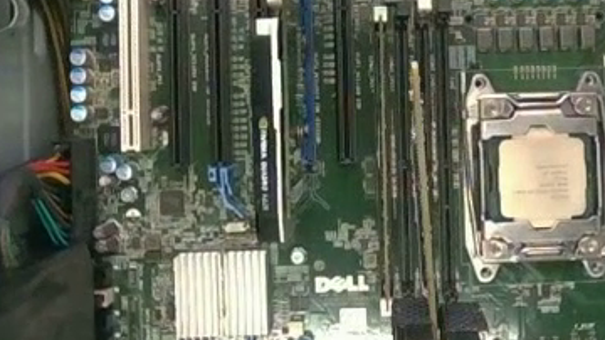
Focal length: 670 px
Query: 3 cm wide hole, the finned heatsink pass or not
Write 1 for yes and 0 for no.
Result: 0
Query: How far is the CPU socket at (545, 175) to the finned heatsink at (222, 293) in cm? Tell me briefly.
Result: approx 16.6 cm
